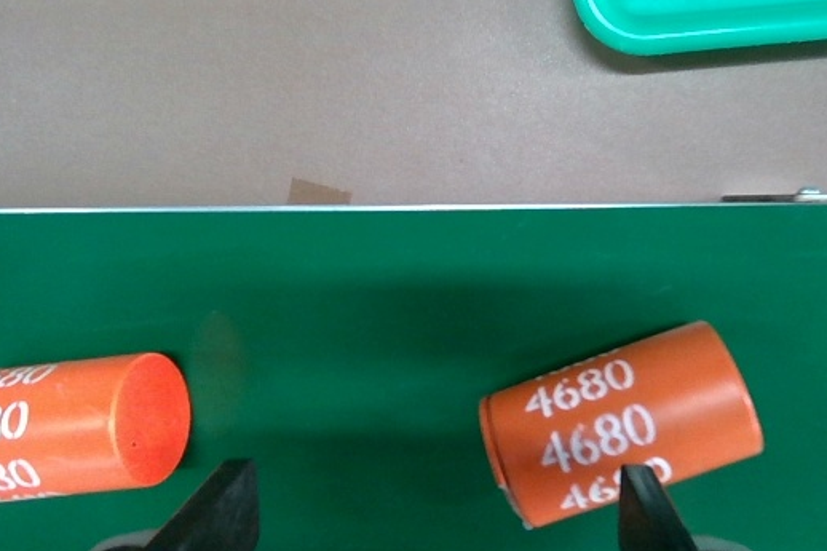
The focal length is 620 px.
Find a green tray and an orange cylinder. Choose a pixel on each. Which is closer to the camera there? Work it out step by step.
Green tray: at (340, 339), depth ≈ 22.6 cm
Orange cylinder: at (663, 403), depth ≈ 19.3 cm
Comparison: 19.3 < 22.6
Closer: orange cylinder
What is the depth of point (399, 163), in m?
0.290
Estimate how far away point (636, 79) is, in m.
0.279
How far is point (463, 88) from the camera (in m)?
0.284
